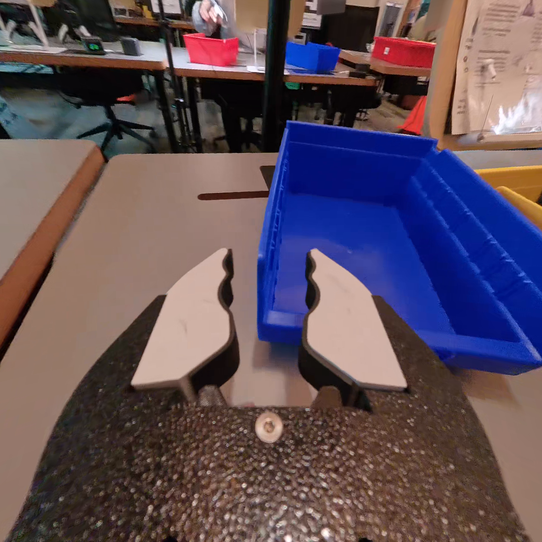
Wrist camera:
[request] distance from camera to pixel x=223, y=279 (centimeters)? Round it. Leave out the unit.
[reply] 10
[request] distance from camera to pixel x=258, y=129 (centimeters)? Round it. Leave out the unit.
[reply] 217
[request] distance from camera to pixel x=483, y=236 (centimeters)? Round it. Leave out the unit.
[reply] 22
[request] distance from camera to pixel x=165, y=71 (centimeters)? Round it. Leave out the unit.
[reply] 125
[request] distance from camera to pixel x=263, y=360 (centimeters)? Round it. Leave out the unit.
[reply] 20
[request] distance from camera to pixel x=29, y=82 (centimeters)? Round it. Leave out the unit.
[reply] 111
